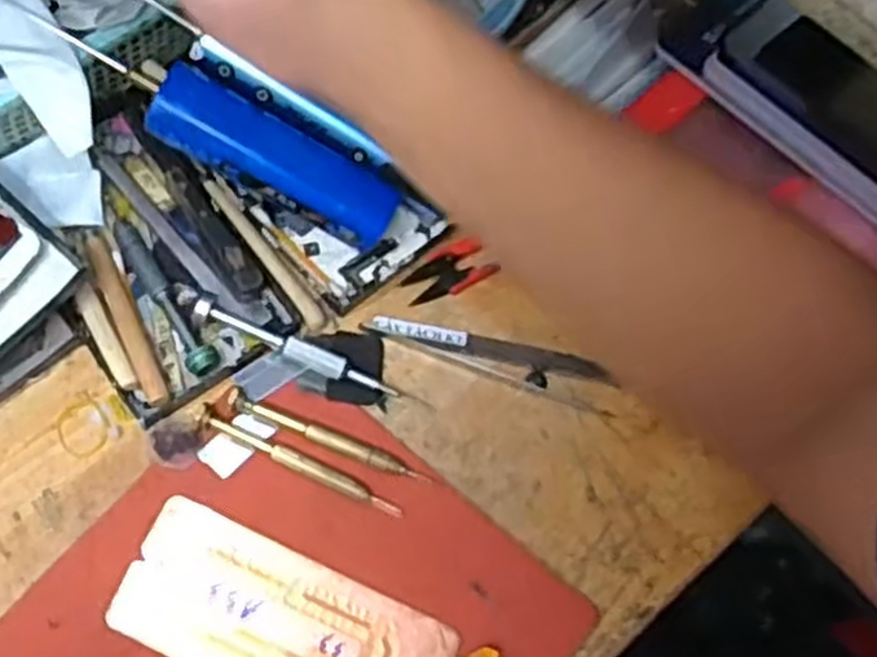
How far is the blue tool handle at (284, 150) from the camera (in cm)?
48.6
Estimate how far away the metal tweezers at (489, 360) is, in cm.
49.7
